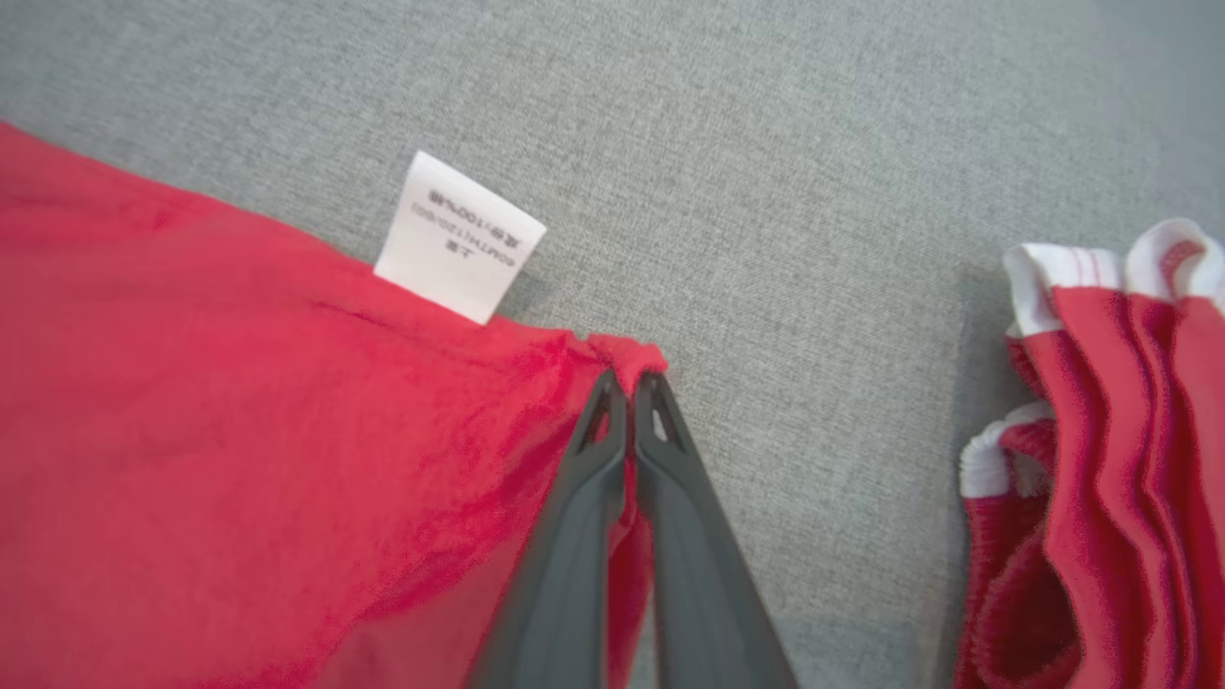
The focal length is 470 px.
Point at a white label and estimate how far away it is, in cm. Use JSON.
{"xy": [459, 237], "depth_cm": 9.2}
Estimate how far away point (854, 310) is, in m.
0.135
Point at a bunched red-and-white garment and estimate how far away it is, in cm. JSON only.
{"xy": [1101, 459], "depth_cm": 9.8}
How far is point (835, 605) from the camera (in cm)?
12.1
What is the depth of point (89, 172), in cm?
10.5
